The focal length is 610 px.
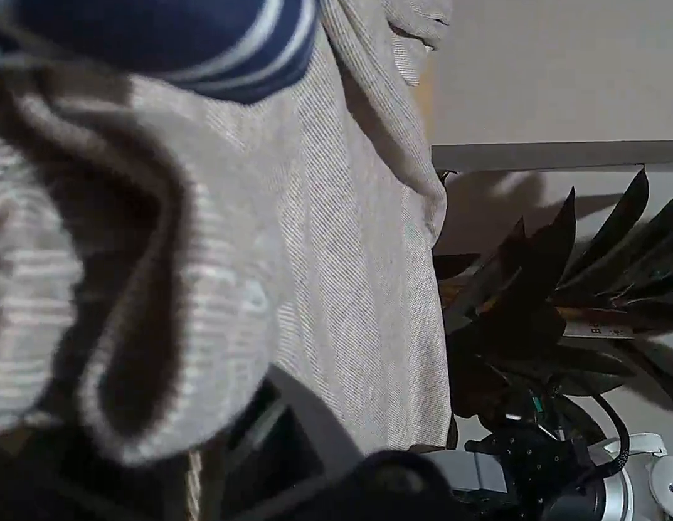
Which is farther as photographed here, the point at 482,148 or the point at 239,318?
the point at 482,148

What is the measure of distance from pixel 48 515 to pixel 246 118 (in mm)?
108

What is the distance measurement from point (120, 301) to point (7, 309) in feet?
0.04

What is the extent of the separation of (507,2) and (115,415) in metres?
0.85

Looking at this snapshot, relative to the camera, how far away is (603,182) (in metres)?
1.31

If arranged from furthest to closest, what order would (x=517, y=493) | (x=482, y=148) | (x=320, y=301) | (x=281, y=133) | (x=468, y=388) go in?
(x=468, y=388) > (x=482, y=148) > (x=517, y=493) > (x=320, y=301) > (x=281, y=133)

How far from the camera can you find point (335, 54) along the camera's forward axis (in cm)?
23.2

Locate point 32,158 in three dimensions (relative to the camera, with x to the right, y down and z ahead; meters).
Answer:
(-0.036, -0.012, 0.066)

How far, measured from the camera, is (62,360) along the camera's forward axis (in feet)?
0.23

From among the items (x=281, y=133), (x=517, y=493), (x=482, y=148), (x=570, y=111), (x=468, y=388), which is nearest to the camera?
(x=281, y=133)

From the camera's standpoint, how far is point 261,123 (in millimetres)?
163

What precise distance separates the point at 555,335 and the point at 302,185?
2.809 feet

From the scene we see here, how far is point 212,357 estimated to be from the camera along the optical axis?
0.231 ft

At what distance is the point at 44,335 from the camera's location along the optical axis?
67 mm

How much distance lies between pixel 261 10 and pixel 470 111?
82.2 cm

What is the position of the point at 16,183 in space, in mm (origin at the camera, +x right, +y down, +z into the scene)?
(-37, -8, 65)

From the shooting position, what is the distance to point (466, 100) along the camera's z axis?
0.82 meters

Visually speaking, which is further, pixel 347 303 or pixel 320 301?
pixel 347 303

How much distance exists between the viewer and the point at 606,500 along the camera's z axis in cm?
46.5

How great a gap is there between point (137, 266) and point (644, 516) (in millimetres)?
527

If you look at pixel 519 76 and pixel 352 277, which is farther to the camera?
pixel 519 76

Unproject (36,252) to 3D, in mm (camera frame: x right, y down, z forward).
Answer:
(-33, 0, 65)

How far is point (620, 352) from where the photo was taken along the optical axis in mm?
1109
